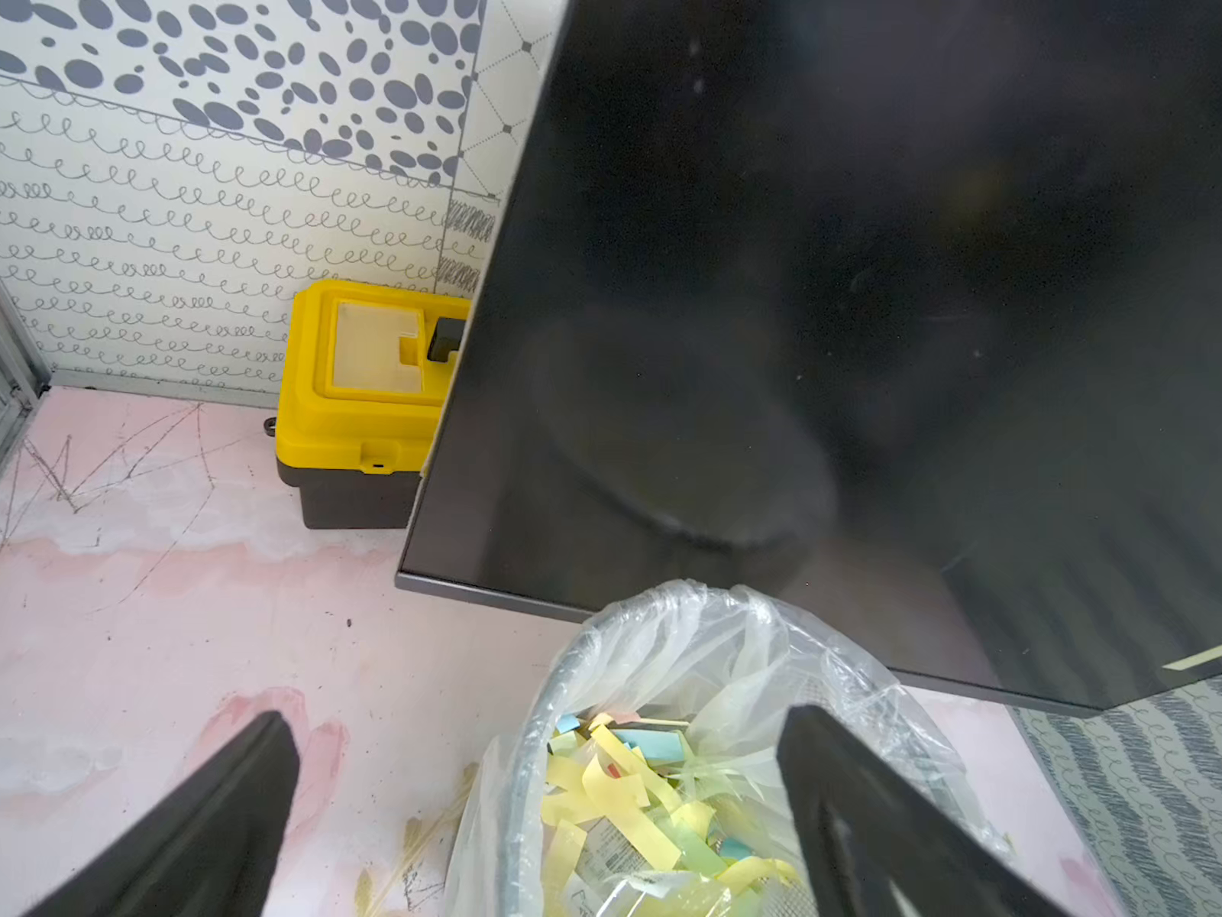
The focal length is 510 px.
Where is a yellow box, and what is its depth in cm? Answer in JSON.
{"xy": [368, 431], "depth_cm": 39.9}
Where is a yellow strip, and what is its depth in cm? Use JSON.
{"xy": [612, 800], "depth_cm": 33.8}
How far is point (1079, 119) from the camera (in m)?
0.14
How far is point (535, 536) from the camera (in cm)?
27.4
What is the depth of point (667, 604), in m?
0.27
